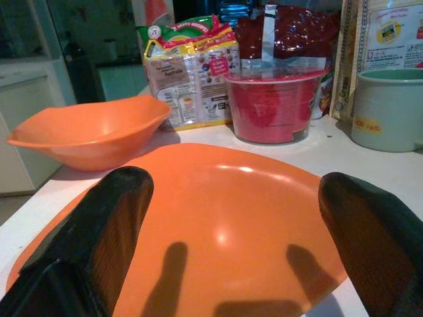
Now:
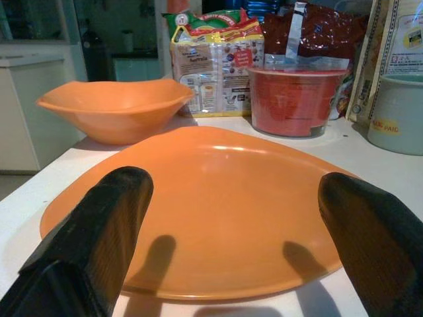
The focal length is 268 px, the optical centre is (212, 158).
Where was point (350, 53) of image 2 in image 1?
[326, 50]
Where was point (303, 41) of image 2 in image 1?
[277, 44]
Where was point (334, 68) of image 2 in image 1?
[311, 69]
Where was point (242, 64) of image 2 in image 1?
[218, 72]
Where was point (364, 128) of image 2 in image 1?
[348, 126]
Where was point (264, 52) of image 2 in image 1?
[240, 58]
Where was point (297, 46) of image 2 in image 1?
[272, 49]
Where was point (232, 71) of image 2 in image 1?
[209, 81]
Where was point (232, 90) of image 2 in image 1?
[211, 99]
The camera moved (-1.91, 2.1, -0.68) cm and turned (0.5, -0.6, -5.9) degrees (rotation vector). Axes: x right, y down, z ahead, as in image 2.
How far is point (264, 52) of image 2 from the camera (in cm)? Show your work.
Match in image 1: (240, 58)
Lens distortion: small
Corrected for the turn = (240, 58) rotated by (-0.5, 0.6, 5.9) degrees = (253, 64)
Shift in y = 64 - 52 = 12 px
Pixels from centre = 64 - 158 = -94 px
Depth = (focal length × move down - pixels from centre × move ahead) / shift = (268 × 2.1 - (-94) × (-0.68)) / 12 = (562.8 - 63.92) / 12 = 498.88 / 12 = 41.6 cm
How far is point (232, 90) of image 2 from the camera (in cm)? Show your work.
Match in image 1: (211, 99)
Lens distortion: small
Corrected for the turn = (211, 99) rotated by (-0.5, 0.6, 5.9) degrees = (220, 102)
Shift in x = 220 - 232 = -12 px
Pixels from centre = 220 - 212 = 8 px
Depth = (focal length × move right - pixels from centre × move ahead) / shift = (268 × (-1.91) - 8 × (-0.68)) / (-12) = (-511.88 - (-5.44)) / (-12) = -506.44 / (-12) = 42.2 cm
